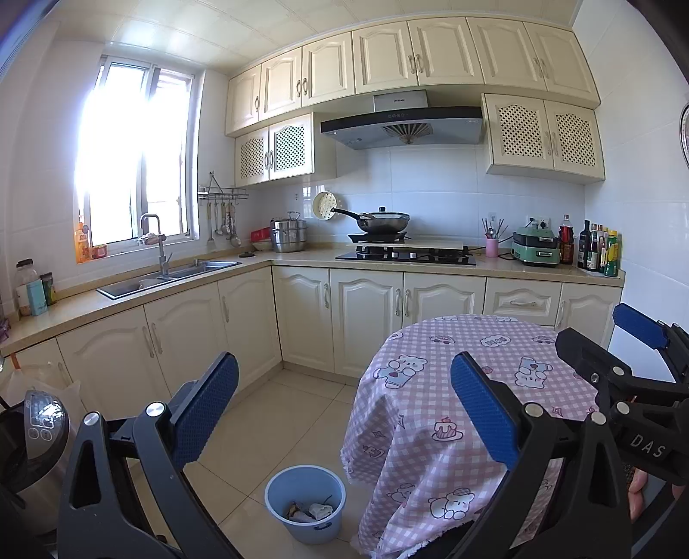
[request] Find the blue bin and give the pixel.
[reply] [276, 499]
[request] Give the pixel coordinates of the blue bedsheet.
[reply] No blue bedsheet in this image.
